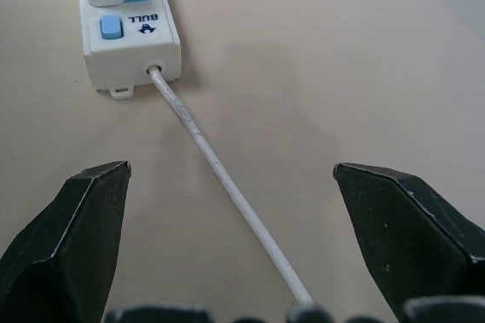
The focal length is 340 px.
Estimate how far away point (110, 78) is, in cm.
21.6
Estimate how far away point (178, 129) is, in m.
0.219
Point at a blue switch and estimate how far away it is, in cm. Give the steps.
Pixel: (112, 23)
Edges: (100, 27), (122, 27)
Apparent span = 122 - 100 = 22 px
True span ≈ 1.3 cm
Distance = focal length × true span / apparent span = 340 × 1.3 / 22 = 20.1 cm
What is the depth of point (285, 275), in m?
0.151
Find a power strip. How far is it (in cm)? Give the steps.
Pixel: (129, 36)
Edges: (81, 17), (169, 10)
Apparent span = √((169 - 81)² + (17 - 10)²) = 88 px
True span ≈ 5.6 cm
Distance = focal length × true span / apparent span = 340 × 5.6 / 88 = 21.6 cm
